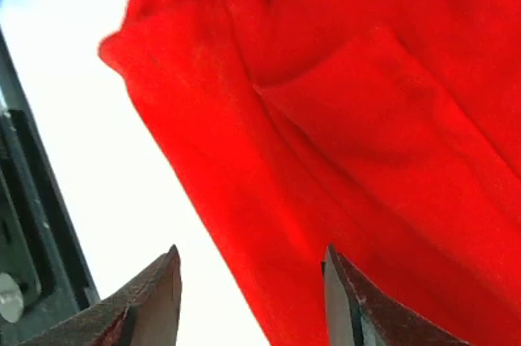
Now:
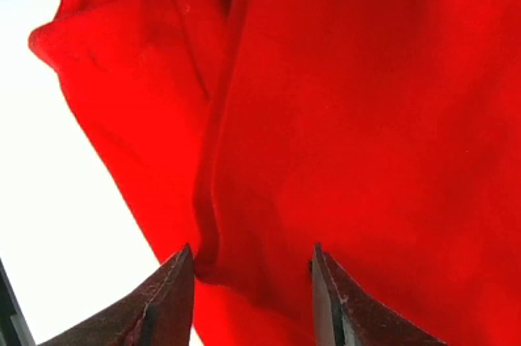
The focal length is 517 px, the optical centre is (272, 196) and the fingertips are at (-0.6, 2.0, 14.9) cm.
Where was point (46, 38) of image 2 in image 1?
[113, 46]
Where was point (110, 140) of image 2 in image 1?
[172, 137]
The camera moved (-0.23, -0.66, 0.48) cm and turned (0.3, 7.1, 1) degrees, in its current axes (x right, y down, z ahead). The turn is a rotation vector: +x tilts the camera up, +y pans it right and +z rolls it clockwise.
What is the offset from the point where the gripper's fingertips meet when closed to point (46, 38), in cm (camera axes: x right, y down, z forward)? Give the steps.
Same point in image 1: (113, 46)
Lens distortion: small
Corrected for the turn = (113, 46) rotated by (-0.3, -7.1, -1) degrees = (37, 45)
Disparity in x = 37 - 46 = -9 px, too small to triangulate
Estimated depth ~ 18.9 cm
Right of the camera = (x - centre x) * depth / focal length = (46 - 272) * 18.9 / 517 = -8.3 cm
Down from the camera = (y - centre y) * depth / focal length = (38 - 196) * 18.9 / 517 = -5.8 cm
From the fingertips = (right, down, depth) - fingertips = (-8.3, -5.8, 18.9) - (-0.6, 2.0, 14.9) = (-7.7, -7.8, 4.0) cm
Between the fingers? no
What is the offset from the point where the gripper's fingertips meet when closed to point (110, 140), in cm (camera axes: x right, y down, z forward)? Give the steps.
Same point in image 1: (172, 137)
Lens distortion: small
Corrected for the turn = (172, 137) rotated by (-0.3, -7.1, -1) degrees = (103, 140)
Disparity in x = 103 - 110 = -7 px, too small to triangulate
Estimated depth ~ 19.7 cm
Right of the camera = (x - centre x) * depth / focal length = (110 - 272) * 19.7 / 517 = -6.2 cm
Down from the camera = (y - centre y) * depth / focal length = (140 - 196) * 19.7 / 517 = -2.1 cm
From the fingertips = (right, down, depth) - fingertips = (-6.2, -2.1, 19.7) - (-0.6, 2.0, 14.9) = (-5.6, -4.1, 4.8) cm
Between the fingers? no
